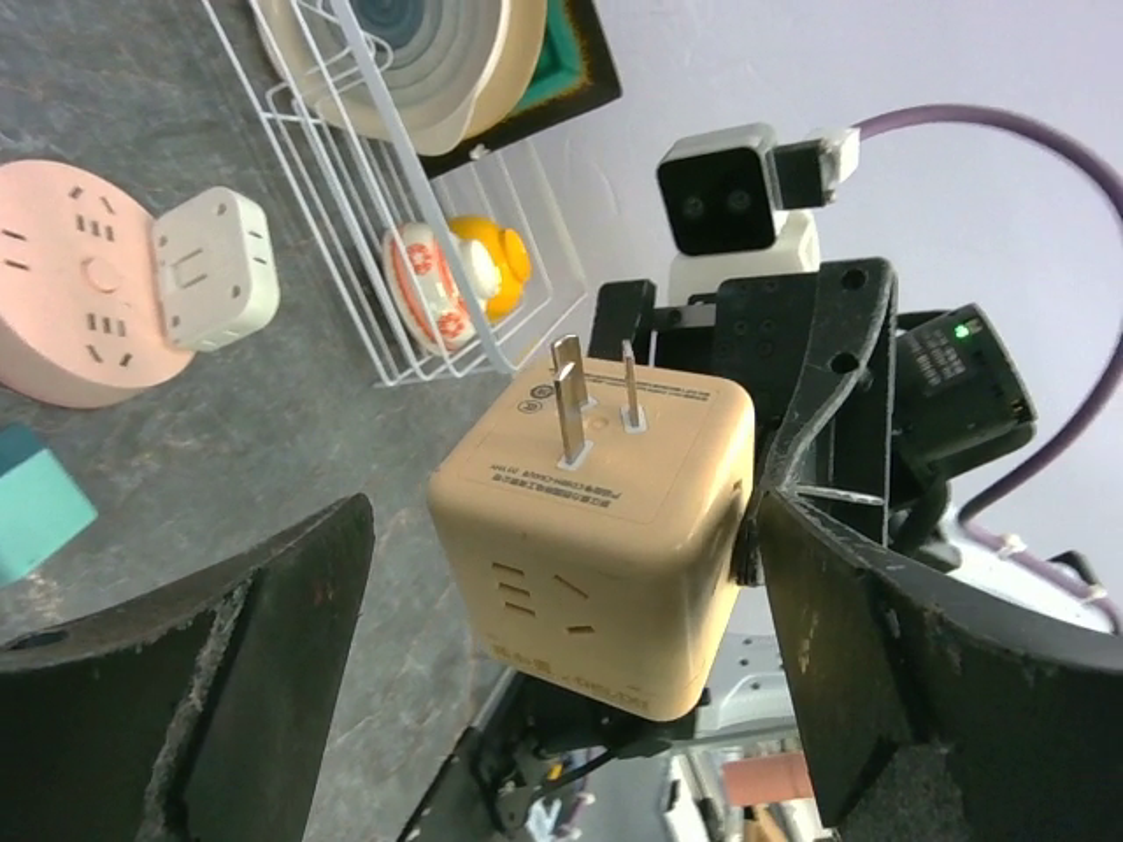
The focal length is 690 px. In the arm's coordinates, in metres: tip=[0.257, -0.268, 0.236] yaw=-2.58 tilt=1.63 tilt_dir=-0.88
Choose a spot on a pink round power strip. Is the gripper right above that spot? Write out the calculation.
Pink round power strip: at (83, 346)
Going straight down, the gripper lands at: (563, 509)
Gap right in the picture ≈ -0.045 m
Gap up in the picture ≈ 0.124 m
Picture right, in the arm's axes = (cos(yaw), sin(yaw)) = (cos(-2.58), sin(-2.58)) = (-0.846, -0.533)
Picture up, in the arm's axes = (-sin(yaw), cos(yaw)) = (0.533, -0.846)
Move = gap right · picture right + gap up · picture up = -0.045 · (-0.846, -0.533) + 0.124 · (0.533, -0.846) = (0.104, -0.081) m
Target = tip + move = (0.257, -0.268) + (0.104, -0.081) = (0.361, -0.349) m
Distance to move = √(0.104² + (-0.081)²) = 0.132 m
Lined up (within 0.02 m)? 0.132 ≥ 0.02, so no
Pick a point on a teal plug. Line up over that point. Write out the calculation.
Teal plug: at (44, 509)
Going straight down, the gripper lands at: (563, 509)
Gap right in the picture ≈ -0.018 m
Gap up in the picture ≈ 0.061 m
Picture right, in the arm's axes = (cos(yaw), sin(yaw)) = (cos(-2.58), sin(-2.58)) = (-0.846, -0.533)
Picture up, in the arm's axes = (-sin(yaw), cos(yaw)) = (0.533, -0.846)
Move = gap right · picture right + gap up · picture up = -0.018 · (-0.846, -0.533) + 0.061 · (0.533, -0.846) = (0.048, -0.042) m
Target = tip + move = (0.257, -0.268) + (0.048, -0.042) = (0.305, -0.310) m
Distance to move = √(0.048² + (-0.042)²) = 0.064 m
Lined up to begin with (within 0.02 m)? 0.064 ≥ 0.02, so no
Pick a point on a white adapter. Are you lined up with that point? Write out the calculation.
White adapter: at (216, 267)
Going straight down, the gripper lands at: (563, 509)
Gap right in the picture ≈ -0.036 m
Gap up in the picture ≈ 0.168 m
Picture right, in the arm's axes = (cos(yaw), sin(yaw)) = (cos(-2.58), sin(-2.58)) = (-0.846, -0.533)
Picture up, in the arm's axes = (-sin(yaw), cos(yaw)) = (0.533, -0.846)
Move = gap right · picture right + gap up · picture up = -0.036 · (-0.846, -0.533) + 0.168 · (0.533, -0.846) = (0.120, -0.123) m
Target = tip + move = (0.257, -0.268) + (0.120, -0.123) = (0.377, -0.391) m
Distance to move = √(0.120² + (-0.123)²) = 0.172 m
Lined up (within 0.02 m)? 0.172 ≥ 0.02, so no
